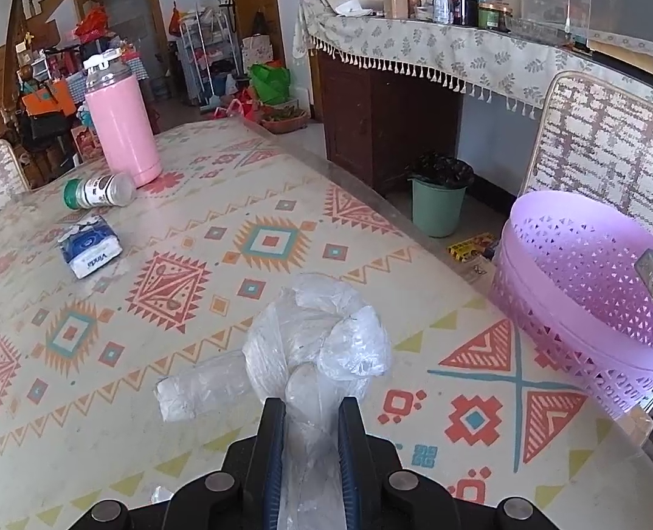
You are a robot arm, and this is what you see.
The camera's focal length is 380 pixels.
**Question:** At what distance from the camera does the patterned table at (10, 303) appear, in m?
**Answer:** 0.286 m or so.

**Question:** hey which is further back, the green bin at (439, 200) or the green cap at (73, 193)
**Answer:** The green bin, by depth.

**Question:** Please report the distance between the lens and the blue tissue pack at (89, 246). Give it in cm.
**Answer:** The depth is 29.8 cm.

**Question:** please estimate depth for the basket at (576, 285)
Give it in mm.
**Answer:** I'd say 371 mm.

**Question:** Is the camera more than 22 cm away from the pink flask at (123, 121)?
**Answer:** Yes.

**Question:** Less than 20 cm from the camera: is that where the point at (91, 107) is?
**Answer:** No.

